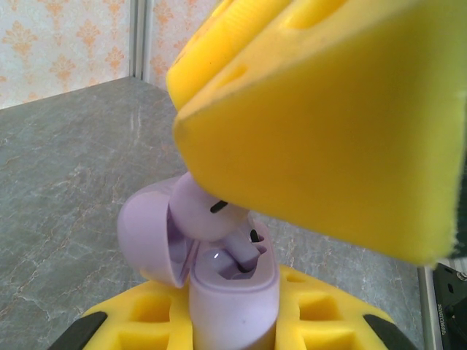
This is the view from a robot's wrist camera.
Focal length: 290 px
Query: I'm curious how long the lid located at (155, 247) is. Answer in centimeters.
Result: 2.4
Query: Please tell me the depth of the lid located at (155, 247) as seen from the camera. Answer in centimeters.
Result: 6.1
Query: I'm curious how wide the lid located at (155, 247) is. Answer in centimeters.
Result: 1.3
